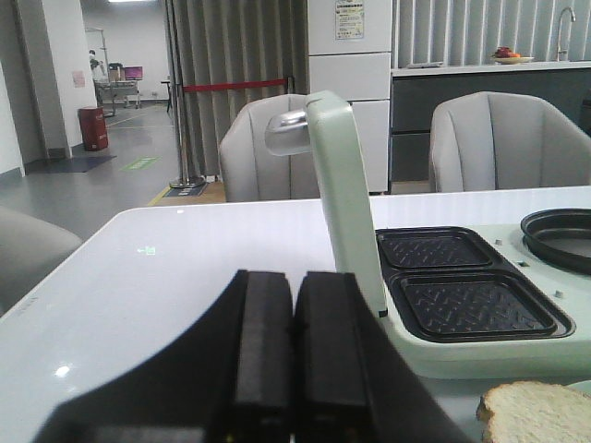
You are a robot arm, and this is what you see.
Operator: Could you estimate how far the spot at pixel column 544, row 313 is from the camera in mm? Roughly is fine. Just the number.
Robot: 396
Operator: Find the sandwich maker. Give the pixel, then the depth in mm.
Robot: column 479, row 304, 425 mm
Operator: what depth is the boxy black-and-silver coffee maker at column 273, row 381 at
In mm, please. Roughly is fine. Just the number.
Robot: Not in this picture.
